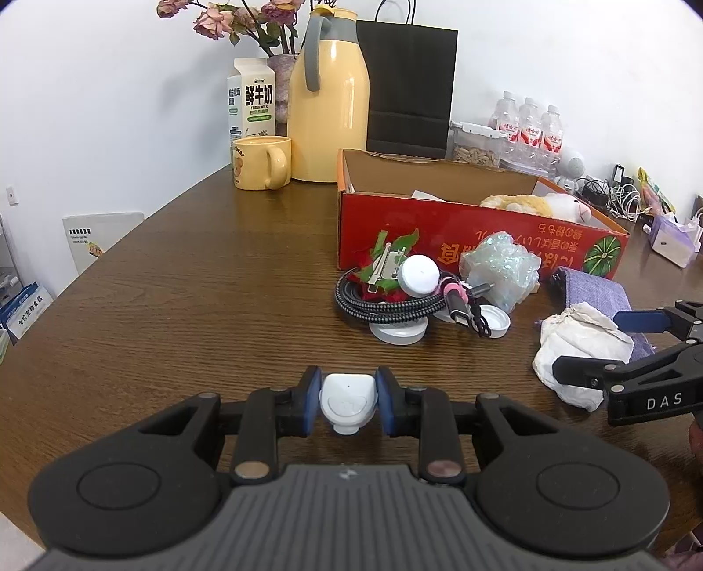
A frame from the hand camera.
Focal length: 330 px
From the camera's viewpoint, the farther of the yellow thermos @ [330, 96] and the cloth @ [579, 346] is the yellow thermos.
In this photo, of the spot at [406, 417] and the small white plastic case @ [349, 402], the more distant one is the small white plastic case @ [349, 402].
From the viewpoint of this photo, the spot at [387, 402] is 10.9 centimetres away.
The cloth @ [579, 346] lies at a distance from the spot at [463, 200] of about 34.1 centimetres.
